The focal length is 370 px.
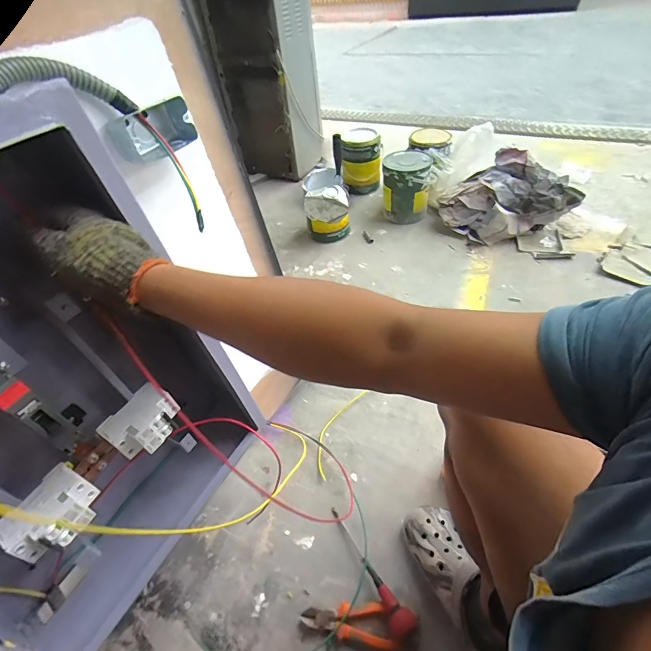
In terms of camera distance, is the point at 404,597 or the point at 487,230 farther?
the point at 487,230

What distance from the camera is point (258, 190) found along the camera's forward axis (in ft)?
5.688

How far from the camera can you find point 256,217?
26.25 inches

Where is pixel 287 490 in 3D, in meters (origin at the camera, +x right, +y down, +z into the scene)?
(-0.077, 0.330, 0.737)

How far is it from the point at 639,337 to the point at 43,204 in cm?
52.2

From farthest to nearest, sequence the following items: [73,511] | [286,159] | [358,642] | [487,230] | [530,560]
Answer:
[286,159] → [487,230] → [358,642] → [73,511] → [530,560]

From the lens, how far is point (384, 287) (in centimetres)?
116.3

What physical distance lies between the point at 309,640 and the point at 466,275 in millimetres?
988

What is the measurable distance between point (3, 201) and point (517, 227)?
129.6cm

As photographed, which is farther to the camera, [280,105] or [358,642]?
[280,105]

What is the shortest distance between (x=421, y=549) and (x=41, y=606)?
0.552 m

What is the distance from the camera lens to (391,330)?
0.295 metres

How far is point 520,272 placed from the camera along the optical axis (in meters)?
1.132

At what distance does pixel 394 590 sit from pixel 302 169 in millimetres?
1592

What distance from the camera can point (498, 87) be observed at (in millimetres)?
2326

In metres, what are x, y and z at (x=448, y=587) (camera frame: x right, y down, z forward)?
(0.190, 0.404, 0.567)

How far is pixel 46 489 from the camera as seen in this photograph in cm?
41.7

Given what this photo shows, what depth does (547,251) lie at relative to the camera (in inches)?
47.04

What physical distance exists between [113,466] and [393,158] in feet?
4.103

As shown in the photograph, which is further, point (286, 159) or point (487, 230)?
point (286, 159)

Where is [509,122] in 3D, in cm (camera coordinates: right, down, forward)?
(94.6, -104.4, 189.2)

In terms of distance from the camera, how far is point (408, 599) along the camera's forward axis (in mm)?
584

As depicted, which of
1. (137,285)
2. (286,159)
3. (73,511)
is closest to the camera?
(137,285)
